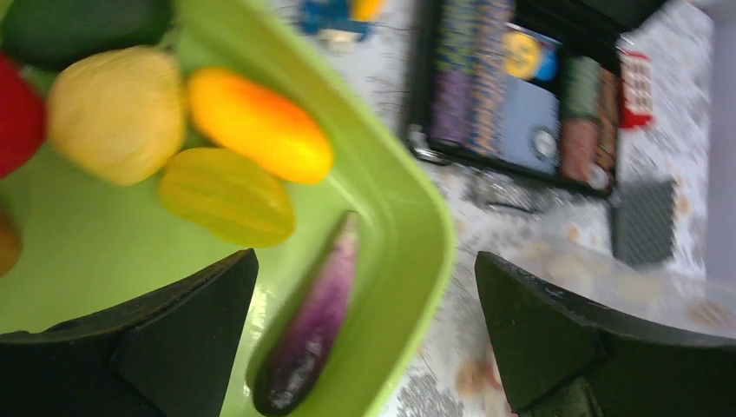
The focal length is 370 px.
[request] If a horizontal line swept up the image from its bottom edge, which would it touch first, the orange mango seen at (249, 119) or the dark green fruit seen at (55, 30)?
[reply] the orange mango
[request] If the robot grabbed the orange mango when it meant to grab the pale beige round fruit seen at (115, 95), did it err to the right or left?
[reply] right
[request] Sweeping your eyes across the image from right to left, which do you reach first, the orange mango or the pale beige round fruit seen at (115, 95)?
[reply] the orange mango
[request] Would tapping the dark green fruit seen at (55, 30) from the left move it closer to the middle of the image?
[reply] yes
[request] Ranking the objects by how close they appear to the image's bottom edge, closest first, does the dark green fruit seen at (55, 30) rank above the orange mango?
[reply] no
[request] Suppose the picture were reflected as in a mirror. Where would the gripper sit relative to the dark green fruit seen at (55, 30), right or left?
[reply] left
